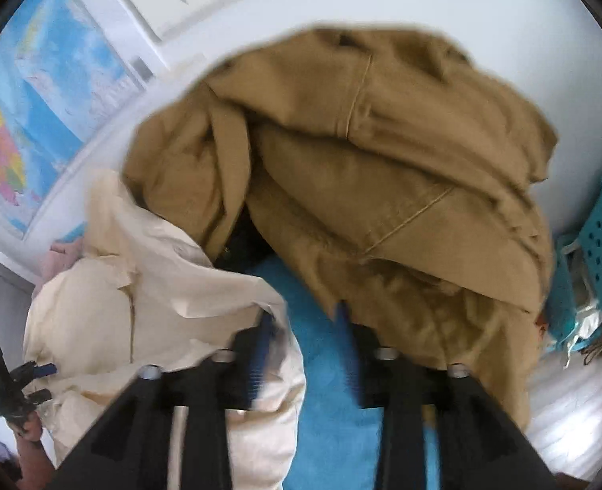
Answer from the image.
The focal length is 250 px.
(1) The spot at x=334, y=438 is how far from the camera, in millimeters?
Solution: about 136 millimeters
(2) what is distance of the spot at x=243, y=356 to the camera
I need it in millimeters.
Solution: about 74 millimeters
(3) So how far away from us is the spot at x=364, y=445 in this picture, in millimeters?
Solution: about 128 millimeters
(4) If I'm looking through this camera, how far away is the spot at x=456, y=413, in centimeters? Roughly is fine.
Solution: about 5 centimeters
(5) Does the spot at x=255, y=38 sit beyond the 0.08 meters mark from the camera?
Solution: yes
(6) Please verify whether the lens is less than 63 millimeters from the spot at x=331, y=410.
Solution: no
